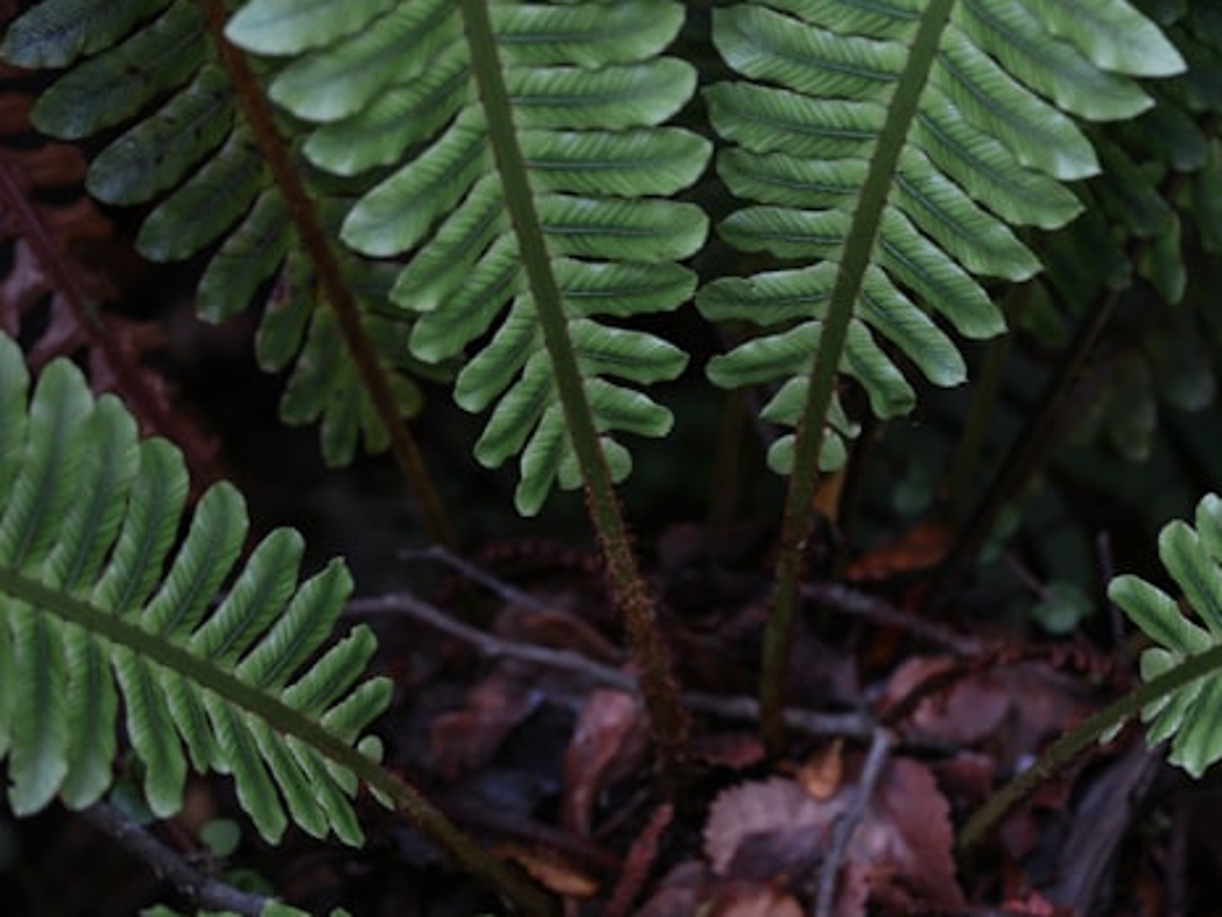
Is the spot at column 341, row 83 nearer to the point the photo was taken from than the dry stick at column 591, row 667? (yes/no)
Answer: Yes
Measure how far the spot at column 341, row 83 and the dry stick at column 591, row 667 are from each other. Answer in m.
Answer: Approx. 0.222m
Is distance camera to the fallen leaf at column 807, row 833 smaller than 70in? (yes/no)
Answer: Yes
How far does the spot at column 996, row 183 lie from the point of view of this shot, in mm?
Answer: Approx. 717mm
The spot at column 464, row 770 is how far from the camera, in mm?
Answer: Approx. 837mm
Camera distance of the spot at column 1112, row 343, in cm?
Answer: Approx. 87.9cm
